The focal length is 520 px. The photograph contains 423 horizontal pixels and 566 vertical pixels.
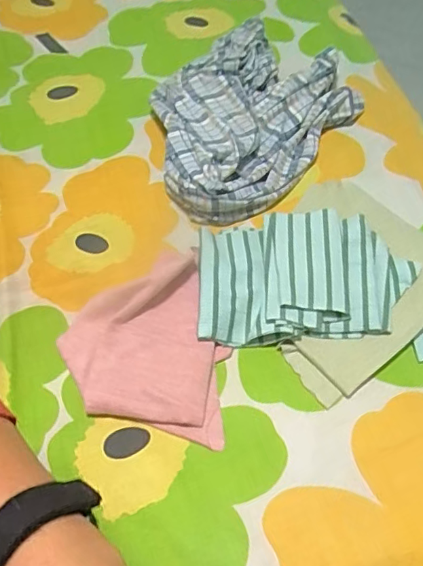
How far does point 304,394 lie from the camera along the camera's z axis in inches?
25.24

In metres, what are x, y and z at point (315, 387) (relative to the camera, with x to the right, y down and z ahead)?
(0.127, 0.128, 0.642)

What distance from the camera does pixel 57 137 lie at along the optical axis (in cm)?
90.4

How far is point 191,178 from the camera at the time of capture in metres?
0.749

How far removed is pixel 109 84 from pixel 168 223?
0.345 m

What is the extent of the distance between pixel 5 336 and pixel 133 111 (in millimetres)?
447

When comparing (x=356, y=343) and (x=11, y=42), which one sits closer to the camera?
(x=356, y=343)

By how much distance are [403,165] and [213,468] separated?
0.559 m

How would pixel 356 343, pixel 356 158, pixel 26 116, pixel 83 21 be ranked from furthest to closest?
pixel 83 21 > pixel 26 116 > pixel 356 158 > pixel 356 343

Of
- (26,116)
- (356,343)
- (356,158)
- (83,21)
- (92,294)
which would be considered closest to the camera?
(356,343)

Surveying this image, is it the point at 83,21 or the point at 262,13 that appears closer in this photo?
the point at 262,13

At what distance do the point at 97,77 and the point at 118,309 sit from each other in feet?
1.686

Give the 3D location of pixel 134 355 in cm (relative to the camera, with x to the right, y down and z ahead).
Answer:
(-9.5, 8.9, 65.2)

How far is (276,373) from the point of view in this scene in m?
0.654

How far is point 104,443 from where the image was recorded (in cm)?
61.7

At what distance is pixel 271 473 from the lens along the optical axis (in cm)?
59.5

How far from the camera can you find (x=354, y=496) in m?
0.578

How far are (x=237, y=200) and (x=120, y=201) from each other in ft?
0.634

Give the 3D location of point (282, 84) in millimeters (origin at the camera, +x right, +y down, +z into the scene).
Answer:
(119, -332, 868)

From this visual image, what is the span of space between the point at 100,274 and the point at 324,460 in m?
0.389

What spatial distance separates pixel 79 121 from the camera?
0.932m

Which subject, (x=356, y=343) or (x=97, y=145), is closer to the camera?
(x=356, y=343)

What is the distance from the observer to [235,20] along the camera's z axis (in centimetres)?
100.4
